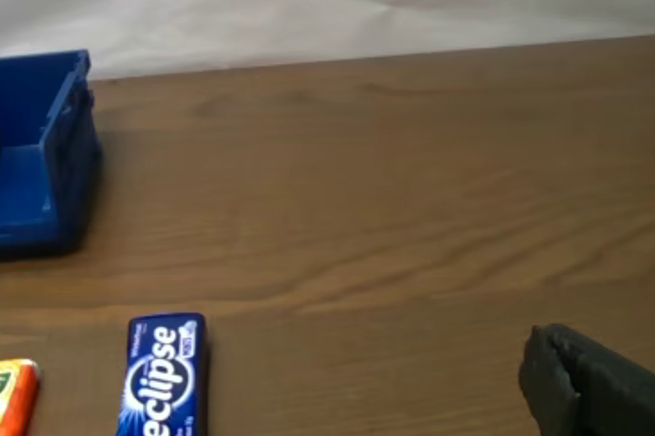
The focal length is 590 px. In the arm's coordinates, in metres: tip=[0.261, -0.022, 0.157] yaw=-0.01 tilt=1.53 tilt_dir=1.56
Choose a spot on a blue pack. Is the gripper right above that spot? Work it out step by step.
Blue pack: at (161, 433)
Where the gripper would land: below the image
Error right in the image ≈ -0.048 m
Error up in the image ≈ 0.073 m
Image right, in the arm's axes = (cos(yaw), sin(yaw)) = (cos(-0.01), sin(-0.01)) = (1.000, -0.010)
Image up, in the arm's axes = (-sin(yaw), cos(yaw)) = (0.010, 1.000)
Move = error right × image right + error up × image up = -0.048 × (1.000, -0.010) + 0.073 × (0.010, 1.000) = (-0.047, 0.073) m
Goal = tip + move = (0.261, -0.022) + (-0.047, 0.073) = (0.214, 0.051) m
Length of the move = √((-0.047)² + 0.073²) = 0.087 m
Lined up (within 0.02 m)? 0.087 ≥ 0.02, so no
